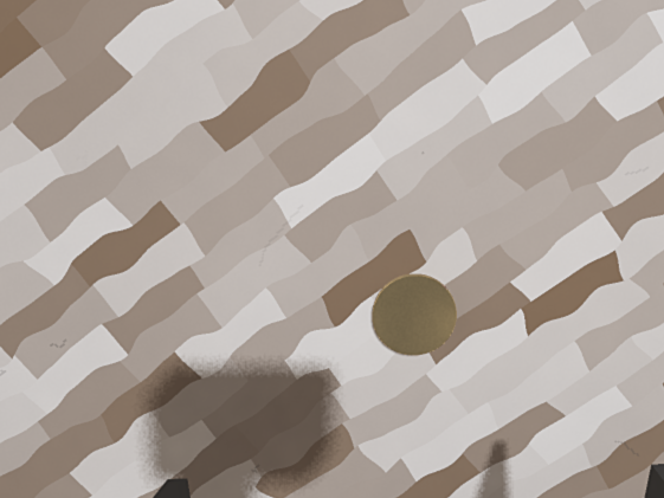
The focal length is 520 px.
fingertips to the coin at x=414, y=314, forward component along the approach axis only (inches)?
2.4

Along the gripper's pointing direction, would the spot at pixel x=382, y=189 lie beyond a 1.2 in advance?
Yes.

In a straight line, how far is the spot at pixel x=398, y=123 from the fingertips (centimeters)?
9.1

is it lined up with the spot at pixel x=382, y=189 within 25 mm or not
No.

